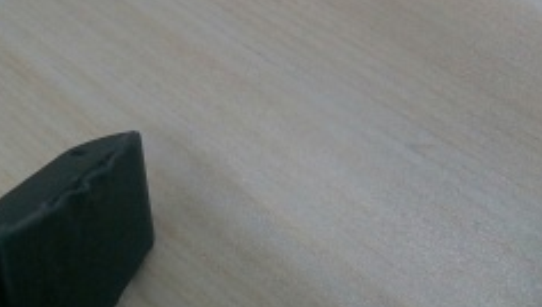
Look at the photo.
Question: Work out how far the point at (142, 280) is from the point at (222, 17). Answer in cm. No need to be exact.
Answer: approx 6 cm

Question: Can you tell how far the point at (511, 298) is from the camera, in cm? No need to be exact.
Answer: Roughly 9 cm from the viewpoint.

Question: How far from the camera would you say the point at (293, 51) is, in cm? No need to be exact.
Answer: Depth: 12 cm.

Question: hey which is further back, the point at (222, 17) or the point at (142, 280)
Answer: The farther one is the point at (222, 17).

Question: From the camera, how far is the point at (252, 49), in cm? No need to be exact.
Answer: Maybe 12 cm.

